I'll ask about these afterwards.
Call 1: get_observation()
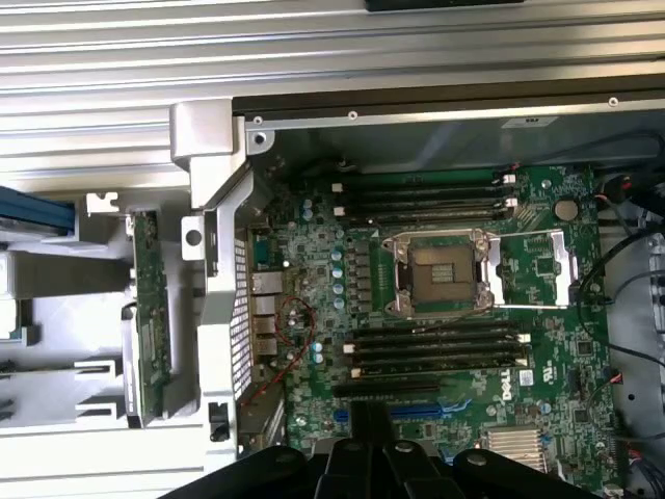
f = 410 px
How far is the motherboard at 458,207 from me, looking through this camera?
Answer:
0.359 m
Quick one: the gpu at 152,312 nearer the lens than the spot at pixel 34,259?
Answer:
no
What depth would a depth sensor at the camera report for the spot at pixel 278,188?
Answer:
0.363 m
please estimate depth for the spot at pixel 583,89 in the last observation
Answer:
0.214 m
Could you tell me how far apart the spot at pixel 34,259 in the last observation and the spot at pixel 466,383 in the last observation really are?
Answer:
0.336 m
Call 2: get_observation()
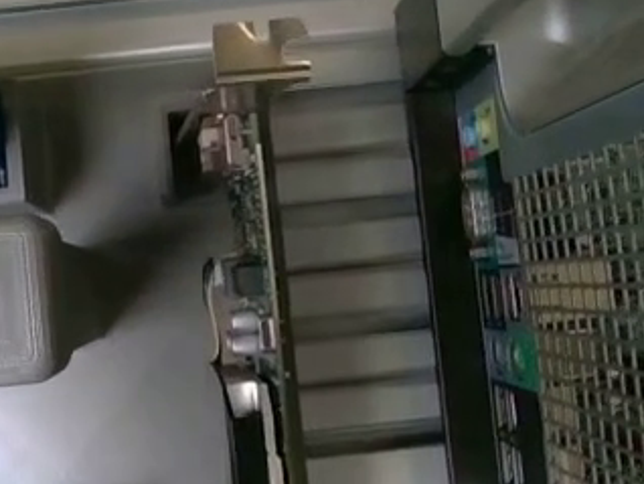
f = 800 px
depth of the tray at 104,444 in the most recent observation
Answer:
0.264 m
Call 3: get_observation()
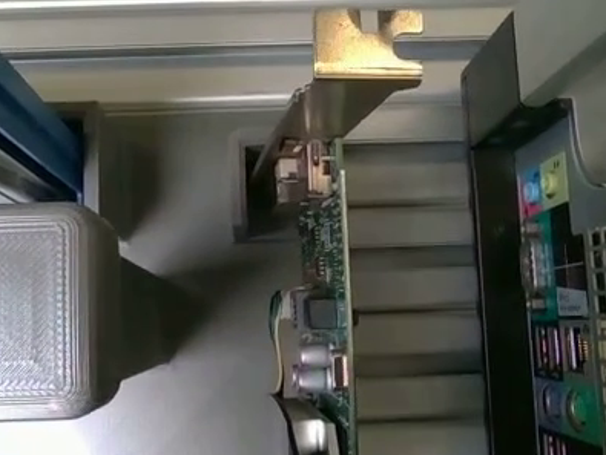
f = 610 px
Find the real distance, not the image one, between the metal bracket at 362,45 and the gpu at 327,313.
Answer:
0.065 m
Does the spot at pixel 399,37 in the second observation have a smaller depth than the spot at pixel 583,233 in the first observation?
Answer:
yes
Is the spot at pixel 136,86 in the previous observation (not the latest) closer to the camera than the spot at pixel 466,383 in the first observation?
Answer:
yes
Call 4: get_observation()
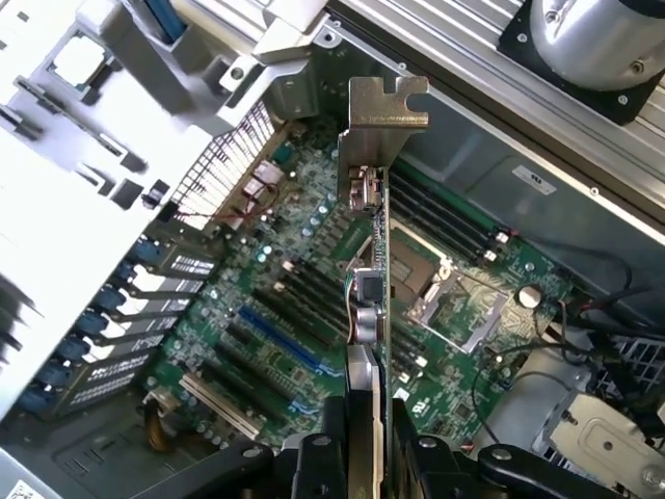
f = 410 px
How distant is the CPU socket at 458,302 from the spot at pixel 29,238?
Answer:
0.442 m
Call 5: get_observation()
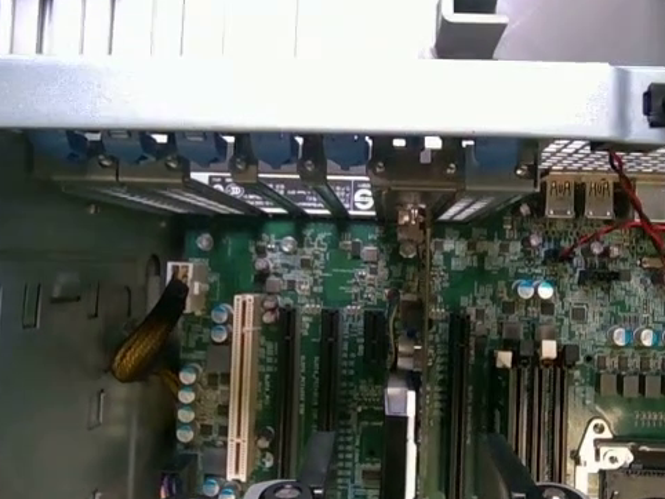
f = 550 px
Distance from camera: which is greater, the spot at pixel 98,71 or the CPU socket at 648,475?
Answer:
the CPU socket at 648,475
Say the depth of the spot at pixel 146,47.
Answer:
0.301 m
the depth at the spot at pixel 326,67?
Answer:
0.117 m
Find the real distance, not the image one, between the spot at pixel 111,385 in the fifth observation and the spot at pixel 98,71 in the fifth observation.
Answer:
0.145 m
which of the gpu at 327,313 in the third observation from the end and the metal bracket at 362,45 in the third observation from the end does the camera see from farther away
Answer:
the gpu
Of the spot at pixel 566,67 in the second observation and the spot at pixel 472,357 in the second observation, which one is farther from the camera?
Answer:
the spot at pixel 472,357 in the second observation
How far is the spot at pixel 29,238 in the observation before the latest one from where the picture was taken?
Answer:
0.426 m
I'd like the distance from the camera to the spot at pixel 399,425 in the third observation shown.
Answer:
0.219 m
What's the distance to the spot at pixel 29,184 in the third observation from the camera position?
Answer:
0.161 m
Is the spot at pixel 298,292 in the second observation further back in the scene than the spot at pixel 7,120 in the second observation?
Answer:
yes
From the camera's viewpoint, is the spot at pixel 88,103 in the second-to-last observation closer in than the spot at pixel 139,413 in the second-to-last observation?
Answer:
no
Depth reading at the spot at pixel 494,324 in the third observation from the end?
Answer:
0.209 m
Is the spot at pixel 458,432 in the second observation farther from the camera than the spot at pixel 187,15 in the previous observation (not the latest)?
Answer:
no
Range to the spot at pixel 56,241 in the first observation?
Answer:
0.340 m
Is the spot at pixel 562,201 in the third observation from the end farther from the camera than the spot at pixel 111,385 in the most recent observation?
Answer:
no
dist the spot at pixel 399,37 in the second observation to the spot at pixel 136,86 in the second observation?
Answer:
0.091 m
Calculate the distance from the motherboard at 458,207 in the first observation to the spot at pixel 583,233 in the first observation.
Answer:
0.113 m
